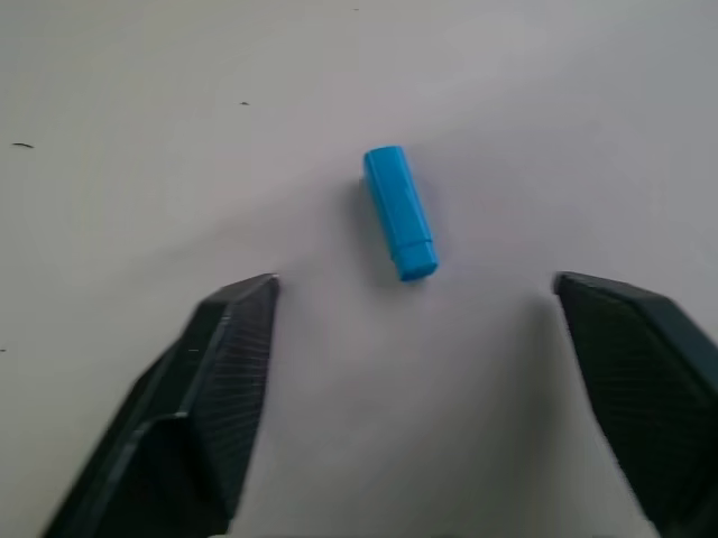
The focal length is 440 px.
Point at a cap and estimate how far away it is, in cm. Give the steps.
Location: (397, 211)
Edge pixels: (379, 148), (422, 278)
Size in pixels = sqrt((422 - 379)^2 + (278 - 148)^2) = 137 px
Actual size: about 3.5 cm
Distance from the camera = focal length * actual size / size in pixels = 440 * 3.5 / 137 = 11.2 cm
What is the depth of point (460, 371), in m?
0.099
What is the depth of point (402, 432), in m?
0.093
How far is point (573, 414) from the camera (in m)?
0.093
